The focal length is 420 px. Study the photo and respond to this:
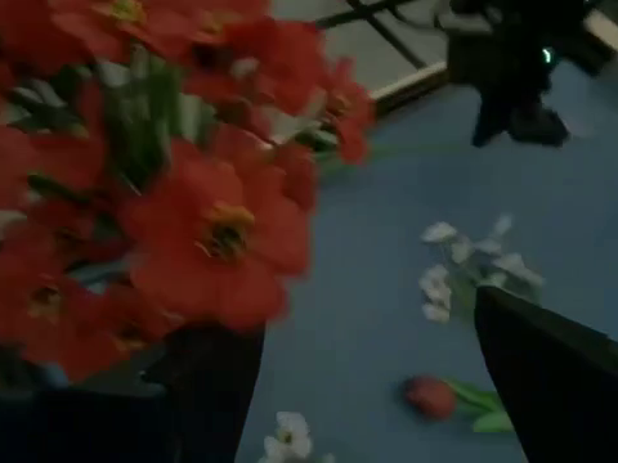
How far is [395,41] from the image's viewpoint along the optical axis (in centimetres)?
200.7

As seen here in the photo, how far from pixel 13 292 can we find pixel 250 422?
10.90 inches

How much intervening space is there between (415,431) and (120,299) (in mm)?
323

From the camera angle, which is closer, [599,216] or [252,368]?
[252,368]

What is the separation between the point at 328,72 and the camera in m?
0.14

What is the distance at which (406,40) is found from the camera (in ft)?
6.63

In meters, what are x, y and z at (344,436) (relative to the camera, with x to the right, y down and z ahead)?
(0.031, 0.175, 0.352)

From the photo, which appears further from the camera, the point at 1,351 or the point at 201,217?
the point at 1,351

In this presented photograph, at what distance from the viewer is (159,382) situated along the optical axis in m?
0.06

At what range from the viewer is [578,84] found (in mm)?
645

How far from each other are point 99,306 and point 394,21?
2308 mm

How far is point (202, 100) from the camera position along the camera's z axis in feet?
0.41

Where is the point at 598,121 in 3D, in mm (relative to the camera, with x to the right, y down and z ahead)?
(413, -158, 564)

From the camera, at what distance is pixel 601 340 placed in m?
0.07

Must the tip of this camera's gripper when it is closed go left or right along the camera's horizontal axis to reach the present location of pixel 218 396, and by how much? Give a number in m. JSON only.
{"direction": "left", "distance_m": 0.034}

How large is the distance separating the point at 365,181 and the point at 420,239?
9.4 cm

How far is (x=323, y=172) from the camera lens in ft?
1.60

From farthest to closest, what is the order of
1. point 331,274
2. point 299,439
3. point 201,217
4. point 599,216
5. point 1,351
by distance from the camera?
point 599,216 → point 331,274 → point 1,351 → point 299,439 → point 201,217

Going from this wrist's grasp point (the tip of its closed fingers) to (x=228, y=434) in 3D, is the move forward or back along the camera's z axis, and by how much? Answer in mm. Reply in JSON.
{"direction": "back", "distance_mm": 27}

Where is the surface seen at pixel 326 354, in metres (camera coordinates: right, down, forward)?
(0.017, 0.114, 0.385)

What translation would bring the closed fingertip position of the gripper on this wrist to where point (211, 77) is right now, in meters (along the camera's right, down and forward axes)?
(-0.046, -0.065, 0.017)

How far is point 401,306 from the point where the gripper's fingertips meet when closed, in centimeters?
32.3

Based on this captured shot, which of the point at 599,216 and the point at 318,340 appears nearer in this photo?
the point at 318,340

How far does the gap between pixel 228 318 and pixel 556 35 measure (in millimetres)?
431

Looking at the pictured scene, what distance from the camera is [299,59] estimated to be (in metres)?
0.13

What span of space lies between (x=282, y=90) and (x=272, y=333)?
0.29 metres

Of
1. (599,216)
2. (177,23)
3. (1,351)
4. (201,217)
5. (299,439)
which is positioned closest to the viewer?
(201,217)
